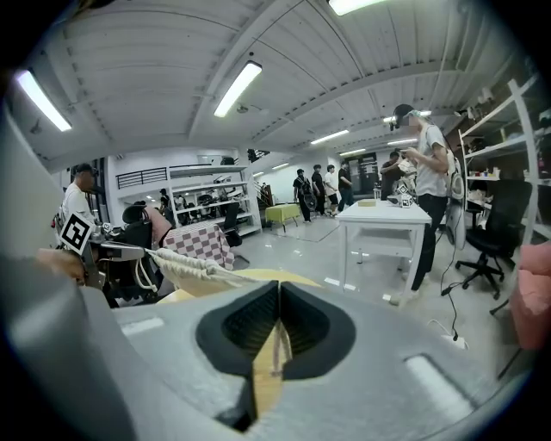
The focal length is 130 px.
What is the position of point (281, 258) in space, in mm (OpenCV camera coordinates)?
(57, 689, 2063)

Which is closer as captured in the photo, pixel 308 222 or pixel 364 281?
pixel 364 281

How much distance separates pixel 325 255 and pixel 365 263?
2.033 feet

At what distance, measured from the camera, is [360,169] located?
484.3cm

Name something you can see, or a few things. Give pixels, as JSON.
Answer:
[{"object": "cord", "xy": [277, 340]}, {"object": "gathered bag", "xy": [197, 272]}]

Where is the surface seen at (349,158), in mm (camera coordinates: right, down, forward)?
(3083, -2558, 5012)

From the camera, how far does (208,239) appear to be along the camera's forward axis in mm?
1381

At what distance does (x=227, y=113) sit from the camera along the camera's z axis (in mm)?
2302

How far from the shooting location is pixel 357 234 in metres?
1.012

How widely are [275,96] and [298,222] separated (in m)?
3.401

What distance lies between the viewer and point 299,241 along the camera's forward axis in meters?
2.661

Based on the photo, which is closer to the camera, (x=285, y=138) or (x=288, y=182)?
(x=285, y=138)

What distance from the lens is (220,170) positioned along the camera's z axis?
3.098m

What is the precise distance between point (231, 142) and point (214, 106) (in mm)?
1509

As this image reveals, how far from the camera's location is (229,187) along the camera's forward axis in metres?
3.401

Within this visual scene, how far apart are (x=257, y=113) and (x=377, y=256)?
3656 mm

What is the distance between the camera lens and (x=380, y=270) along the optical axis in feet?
4.117

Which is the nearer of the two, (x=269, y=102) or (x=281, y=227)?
(x=269, y=102)
